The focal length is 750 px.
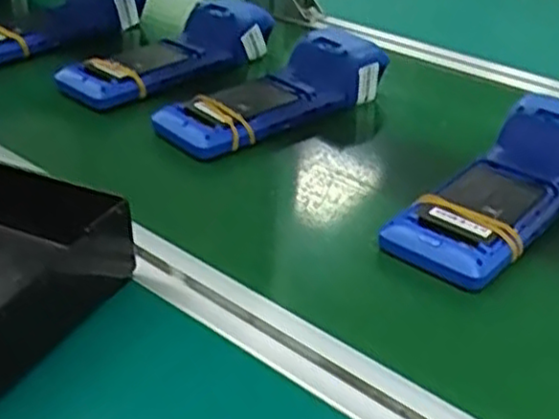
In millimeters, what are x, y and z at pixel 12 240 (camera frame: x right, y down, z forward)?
(-174, 20, 493)

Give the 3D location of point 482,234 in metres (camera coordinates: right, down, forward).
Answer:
(0.136, 0.017, 0.495)

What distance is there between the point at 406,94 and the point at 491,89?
110 mm

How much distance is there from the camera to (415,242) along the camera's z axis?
48.8cm

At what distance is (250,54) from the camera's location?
0.803 m

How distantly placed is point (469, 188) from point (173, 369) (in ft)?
0.853

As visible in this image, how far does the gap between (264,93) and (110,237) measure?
0.275 metres

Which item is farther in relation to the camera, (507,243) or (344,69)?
(344,69)

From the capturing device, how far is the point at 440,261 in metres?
0.471

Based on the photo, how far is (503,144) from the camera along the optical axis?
1.931ft

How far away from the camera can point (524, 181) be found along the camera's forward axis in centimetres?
54.6

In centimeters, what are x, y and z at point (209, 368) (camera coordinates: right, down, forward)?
(-3.9, 8.7, 41.1)

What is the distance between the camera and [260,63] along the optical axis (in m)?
0.828

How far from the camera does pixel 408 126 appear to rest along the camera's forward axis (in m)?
0.769

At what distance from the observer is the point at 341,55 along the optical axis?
697 mm

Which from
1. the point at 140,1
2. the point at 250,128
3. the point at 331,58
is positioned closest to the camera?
the point at 250,128

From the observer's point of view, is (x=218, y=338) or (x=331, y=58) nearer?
(x=218, y=338)

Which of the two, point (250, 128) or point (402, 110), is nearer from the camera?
point (250, 128)

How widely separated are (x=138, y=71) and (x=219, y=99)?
0.092 metres

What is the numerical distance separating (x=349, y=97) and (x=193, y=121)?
151 millimetres

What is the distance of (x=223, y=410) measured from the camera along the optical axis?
40.4cm

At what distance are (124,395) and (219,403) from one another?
0.050 m

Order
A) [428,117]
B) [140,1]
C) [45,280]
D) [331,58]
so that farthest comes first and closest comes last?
[140,1] → [428,117] → [331,58] → [45,280]
